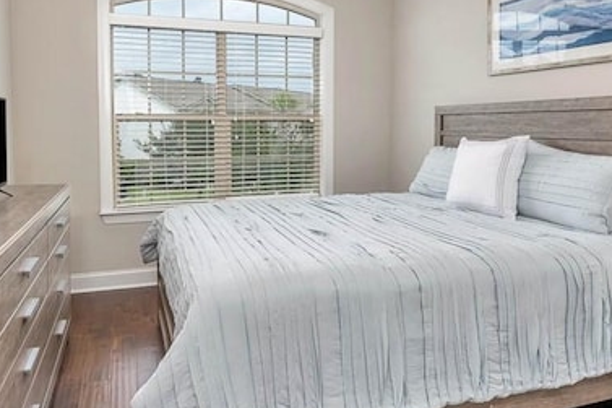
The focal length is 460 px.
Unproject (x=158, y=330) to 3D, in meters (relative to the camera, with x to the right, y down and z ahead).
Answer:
(-0.94, 0.78, 2.91)

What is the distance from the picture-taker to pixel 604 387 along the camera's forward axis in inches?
85.0

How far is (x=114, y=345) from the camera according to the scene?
2.71 m

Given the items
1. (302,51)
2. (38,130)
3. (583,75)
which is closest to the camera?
(583,75)

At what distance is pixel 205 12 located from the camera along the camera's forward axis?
362 cm

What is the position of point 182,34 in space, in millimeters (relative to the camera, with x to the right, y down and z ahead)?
(-1033, -1408, 3589)

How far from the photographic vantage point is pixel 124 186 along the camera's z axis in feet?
11.9

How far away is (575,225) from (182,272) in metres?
1.83

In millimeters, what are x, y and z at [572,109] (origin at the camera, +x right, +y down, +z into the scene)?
(1472, -547, 2731)

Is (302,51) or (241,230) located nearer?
(241,230)

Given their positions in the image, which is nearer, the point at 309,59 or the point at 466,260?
the point at 466,260

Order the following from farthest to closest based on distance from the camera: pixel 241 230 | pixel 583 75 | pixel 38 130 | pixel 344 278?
pixel 38 130 > pixel 583 75 > pixel 241 230 > pixel 344 278

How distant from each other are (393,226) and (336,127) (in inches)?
82.1

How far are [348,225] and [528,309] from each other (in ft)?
2.70

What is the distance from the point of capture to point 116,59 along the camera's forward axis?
11.2 ft

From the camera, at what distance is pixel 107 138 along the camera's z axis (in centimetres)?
344

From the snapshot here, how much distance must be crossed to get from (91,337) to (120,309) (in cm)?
43

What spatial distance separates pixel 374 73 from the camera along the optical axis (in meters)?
4.30

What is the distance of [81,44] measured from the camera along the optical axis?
3.25 metres

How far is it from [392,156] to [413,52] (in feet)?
3.20

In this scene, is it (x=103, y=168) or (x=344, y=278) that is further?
(x=103, y=168)

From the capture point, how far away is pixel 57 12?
3.15 meters

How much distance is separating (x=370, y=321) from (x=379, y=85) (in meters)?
3.15
